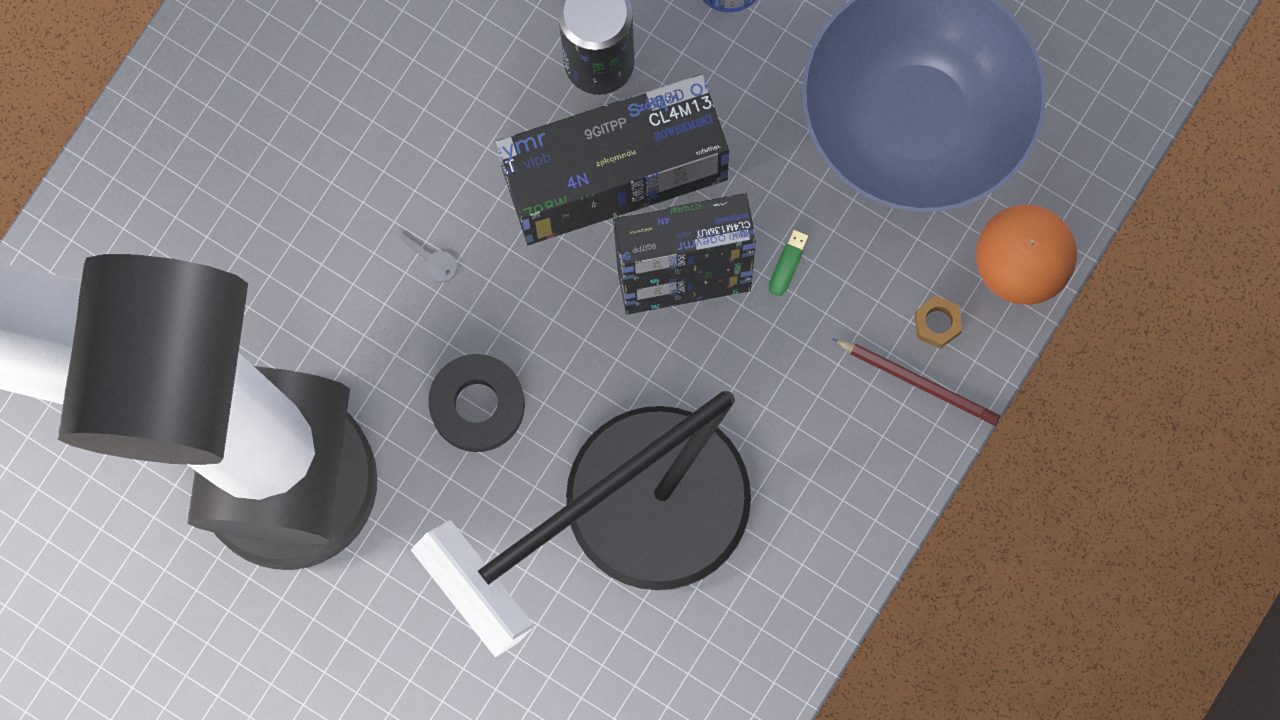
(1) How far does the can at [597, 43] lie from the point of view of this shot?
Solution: 2.44 m
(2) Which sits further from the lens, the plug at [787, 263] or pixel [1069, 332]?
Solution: Pixel [1069, 332]
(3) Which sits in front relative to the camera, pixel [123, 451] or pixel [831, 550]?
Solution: Pixel [123, 451]
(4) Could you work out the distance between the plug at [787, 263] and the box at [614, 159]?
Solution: 0.16 m
